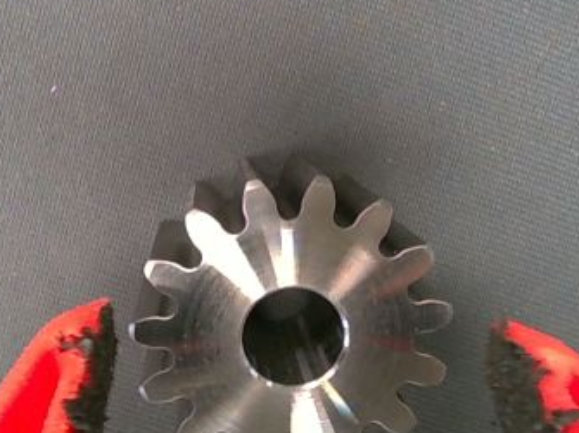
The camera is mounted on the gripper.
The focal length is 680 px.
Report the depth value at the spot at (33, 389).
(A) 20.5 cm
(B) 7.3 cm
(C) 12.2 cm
B
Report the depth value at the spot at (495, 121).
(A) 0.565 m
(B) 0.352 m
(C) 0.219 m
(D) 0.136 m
D
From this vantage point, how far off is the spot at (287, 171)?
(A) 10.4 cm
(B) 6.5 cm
A
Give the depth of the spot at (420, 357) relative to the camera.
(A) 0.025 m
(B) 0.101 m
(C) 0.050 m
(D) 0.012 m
B
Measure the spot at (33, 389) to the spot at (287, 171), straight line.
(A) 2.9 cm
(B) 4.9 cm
B
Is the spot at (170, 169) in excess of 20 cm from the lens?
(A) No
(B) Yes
A
